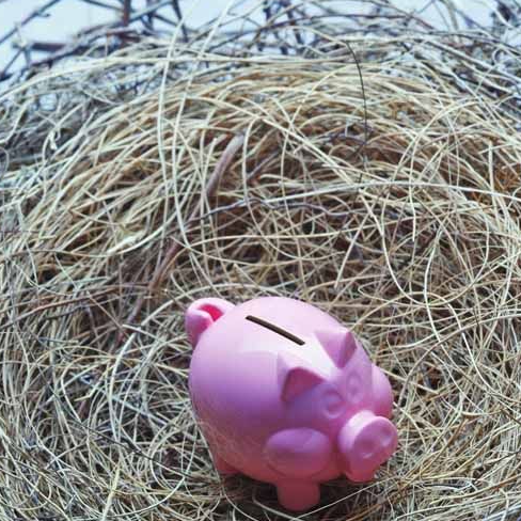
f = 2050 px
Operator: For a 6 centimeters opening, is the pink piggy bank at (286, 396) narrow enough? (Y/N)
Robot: Y.
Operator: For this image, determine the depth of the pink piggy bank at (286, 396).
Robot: Roughly 39.2 centimeters.
